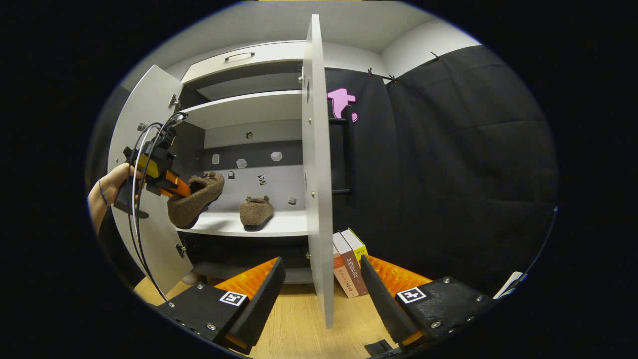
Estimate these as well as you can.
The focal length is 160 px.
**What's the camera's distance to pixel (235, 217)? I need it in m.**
0.558 m

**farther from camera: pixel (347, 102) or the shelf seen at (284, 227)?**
Pixel (347, 102)

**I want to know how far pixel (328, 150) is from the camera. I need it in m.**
0.152 m

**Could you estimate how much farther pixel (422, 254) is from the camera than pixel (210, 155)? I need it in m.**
0.127 m

